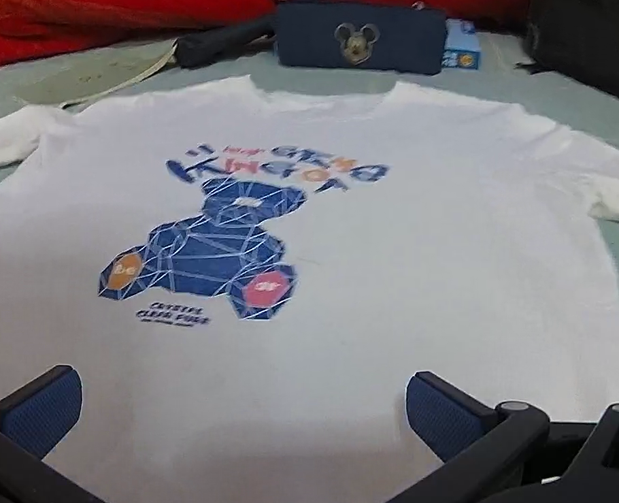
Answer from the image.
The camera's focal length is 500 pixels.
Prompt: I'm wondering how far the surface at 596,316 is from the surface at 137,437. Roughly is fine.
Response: 0.21 m

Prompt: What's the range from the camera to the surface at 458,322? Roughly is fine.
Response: About 0.22 m.

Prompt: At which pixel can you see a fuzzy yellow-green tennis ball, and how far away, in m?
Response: I can't see the fuzzy yellow-green tennis ball here.

